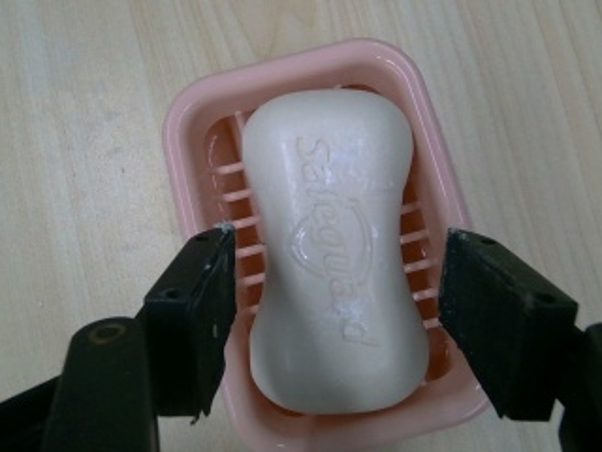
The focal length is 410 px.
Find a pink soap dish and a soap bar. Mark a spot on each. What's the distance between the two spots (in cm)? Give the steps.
Pink soap dish: at (358, 63), depth ≈ 13.0 cm
Soap bar: at (339, 343), depth ≈ 10.6 cm
Offset across the image ≈ 8.3 cm
Depth offset = 13.0 - 10.6 = 2.4 cm
Total distance = √(offset across the image² + depth offset²) = √(8.3² + 2.4²) = 8.6 cm
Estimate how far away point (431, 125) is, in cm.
12.8
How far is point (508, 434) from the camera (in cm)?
14.9
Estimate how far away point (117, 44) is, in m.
0.166
